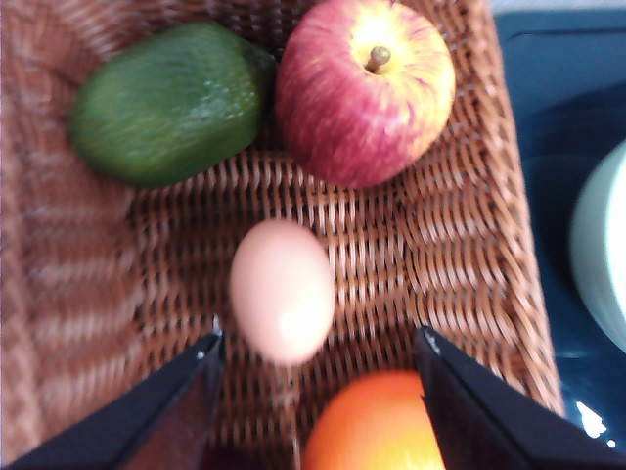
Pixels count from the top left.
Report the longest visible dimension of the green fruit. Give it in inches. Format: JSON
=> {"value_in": 3.3}
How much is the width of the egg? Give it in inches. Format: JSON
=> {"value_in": 1.7}
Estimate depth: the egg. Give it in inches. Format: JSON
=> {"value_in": 6.9}
